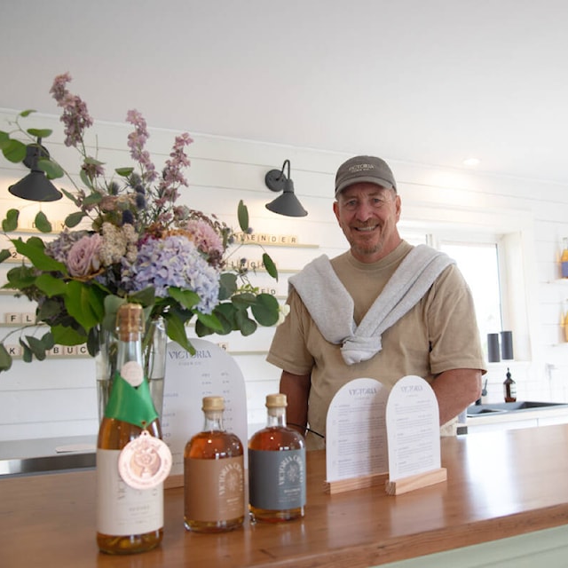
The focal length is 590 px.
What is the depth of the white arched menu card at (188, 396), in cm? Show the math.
Opposite edges: (168, 342), (172, 481)
Real size ~ 24.5 cm
Size in pixels = sqrt((172 - 168)**2 + (481 - 342)**2) = 139 px
Depth = focal length * real size / size in pixels = 590 * 24.5 / 139 = 104.0 cm
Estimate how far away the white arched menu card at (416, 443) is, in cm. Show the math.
Opposite edges: (411, 375), (414, 491)
Real size ~ 20.1 cm
Size in pixels = sqrt((414 - 411)**2 + (491 - 375)**2) = 116 px
Depth = focal length * real size / size in pixels = 590 * 20.1 / 116 = 102.2 cm
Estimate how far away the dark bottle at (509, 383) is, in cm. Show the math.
Opposite edges: (509, 368), (510, 402)
Real size ~ 23.9 cm
Size in pixels = sqrt((510 - 509)**2 + (402 - 368)**2) = 34 px
Depth = focal length * real size / size in pixels = 590 * 23.9 / 34 = 414.7 cm
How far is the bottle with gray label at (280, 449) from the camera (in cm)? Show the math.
Opposite edges: (277, 393), (277, 521)
Real size ~ 18.4 cm
Size in pixels = 521 - 393 = 128 px
Depth = focal length * real size / size in pixels = 590 * 18.4 / 128 = 84.8 cm
